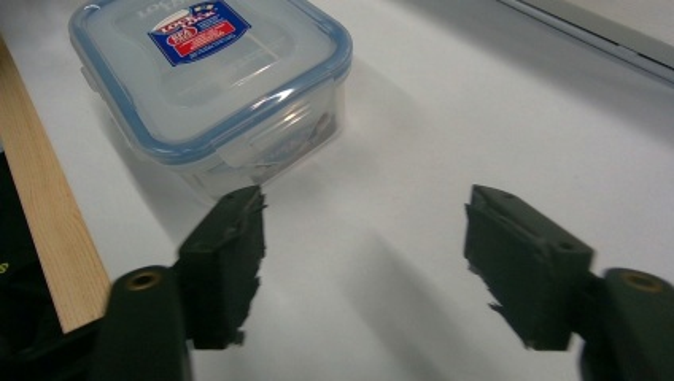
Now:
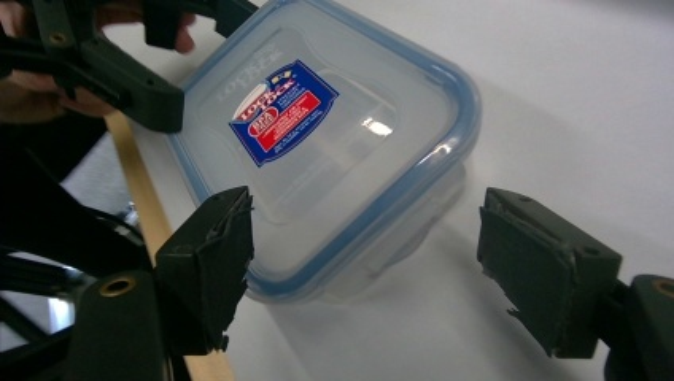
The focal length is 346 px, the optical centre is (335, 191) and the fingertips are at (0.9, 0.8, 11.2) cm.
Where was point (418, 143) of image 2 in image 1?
[304, 65]
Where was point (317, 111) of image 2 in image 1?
[231, 35]
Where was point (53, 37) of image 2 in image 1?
out of view
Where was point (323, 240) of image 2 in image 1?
[219, 120]
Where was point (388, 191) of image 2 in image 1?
[278, 90]
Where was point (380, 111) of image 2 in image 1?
[280, 43]
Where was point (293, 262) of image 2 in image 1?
[190, 134]
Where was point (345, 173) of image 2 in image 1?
[246, 78]
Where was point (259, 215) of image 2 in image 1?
[166, 98]
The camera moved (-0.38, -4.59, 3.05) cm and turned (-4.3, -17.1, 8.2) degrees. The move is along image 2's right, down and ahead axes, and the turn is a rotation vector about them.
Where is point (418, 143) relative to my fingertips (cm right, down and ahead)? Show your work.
Match in image 1: (304, 65)
Lens distortion: small
Corrected for the turn = (304, 65) rotated by (4.3, 17.1, -8.2) degrees = (388, 32)
Disparity in y = 32 - 143 = -111 px
Pixels from centre = 32 - 191 = -159 px
Depth = (focal length * move down - pixels from centre * move ahead) / disparity = (346 * (-4.59) - (-159) * 3.05) / (-111) = (-1588.14 - (-484.95)) / (-111) = -1103.19 / (-111) = 9.9 cm
Right of the camera = (x - centre x) * depth / focal length = (418 - 335) * 9.9 / 346 = 2.4 cm
Down from the camera = (y - centre y) * depth / focal length = (143 - 191) * 9.9 / 346 = -1.4 cm
From the fingertips = (right, down, depth) - fingertips = (2.4, -1.4, 9.9) - (0.9, 0.8, 11.2) = (1.5, -2.2, -1.3) cm
If I closed now, would that point be between the fingertips? no
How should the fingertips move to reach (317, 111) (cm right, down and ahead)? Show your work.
Match in image 1: (231, 35)
Lens distortion: small
Corrected for the turn = (231, 35) rotated by (4.3, 17.1, -8.2) degrees = (313, 21)
Disparity in y = 21 - 111 = -90 px
Pixels from centre = 21 - 191 = -170 px
Depth = (focal length * move down - pixels from centre * move ahead) / disparity = (346 * (-4.59) - (-170) * 3.05) / (-90) = (-1588.14 - (-518.5)) / (-90) = -1069.64 / (-90) = 11.9 cm
Right of the camera = (x - centre x) * depth / focal length = (317 - 335) * 11.9 / 346 = -0.6 cm
Down from the camera = (y - centre y) * depth / focal length = (111 - 191) * 11.9 / 346 = -2.8 cm
From the fingertips = (right, down, depth) - fingertips = (-0.6, -2.8, 11.9) - (0.9, 0.8, 11.2) = (-1.5, -3.6, 0.7) cm
If I closed now, would that point be between the fingertips? no
